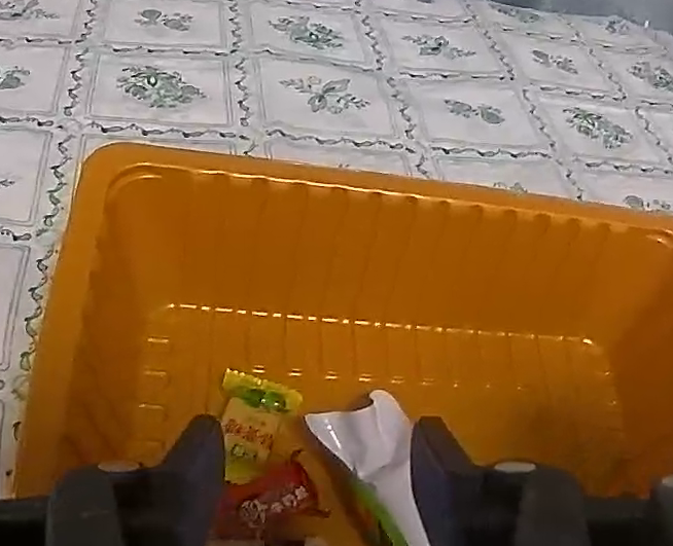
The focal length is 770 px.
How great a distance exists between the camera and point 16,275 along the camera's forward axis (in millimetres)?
317

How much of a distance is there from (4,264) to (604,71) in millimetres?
479

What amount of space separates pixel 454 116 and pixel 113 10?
24.4 cm

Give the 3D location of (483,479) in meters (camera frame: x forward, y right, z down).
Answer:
(0.105, 0.021, 0.029)

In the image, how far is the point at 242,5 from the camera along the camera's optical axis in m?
0.534

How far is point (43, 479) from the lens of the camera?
7.86 inches

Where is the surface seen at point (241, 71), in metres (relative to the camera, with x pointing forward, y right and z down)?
(0.465, -0.059, -0.125)

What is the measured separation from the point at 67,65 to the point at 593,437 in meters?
0.357

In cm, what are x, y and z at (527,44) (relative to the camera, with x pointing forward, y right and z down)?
(58.3, 15.3, -18.1)

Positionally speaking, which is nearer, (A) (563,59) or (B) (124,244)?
(B) (124,244)

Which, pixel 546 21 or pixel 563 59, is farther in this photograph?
pixel 546 21

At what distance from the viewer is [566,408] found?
0.332 metres

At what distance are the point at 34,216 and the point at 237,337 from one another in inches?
4.60

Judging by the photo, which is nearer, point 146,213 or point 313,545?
point 313,545

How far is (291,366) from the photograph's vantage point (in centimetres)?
31.9

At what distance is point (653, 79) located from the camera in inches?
23.34

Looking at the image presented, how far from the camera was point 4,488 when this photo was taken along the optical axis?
25.4cm

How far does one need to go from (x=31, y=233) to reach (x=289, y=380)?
13.9cm

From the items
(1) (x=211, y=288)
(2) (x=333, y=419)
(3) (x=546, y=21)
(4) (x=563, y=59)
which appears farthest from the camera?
(3) (x=546, y=21)

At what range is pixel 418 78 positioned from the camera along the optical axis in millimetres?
508

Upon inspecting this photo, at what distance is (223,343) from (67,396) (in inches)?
4.13

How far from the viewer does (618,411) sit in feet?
1.102

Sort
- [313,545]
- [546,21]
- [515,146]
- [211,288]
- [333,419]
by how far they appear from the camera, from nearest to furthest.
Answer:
[313,545]
[333,419]
[211,288]
[515,146]
[546,21]
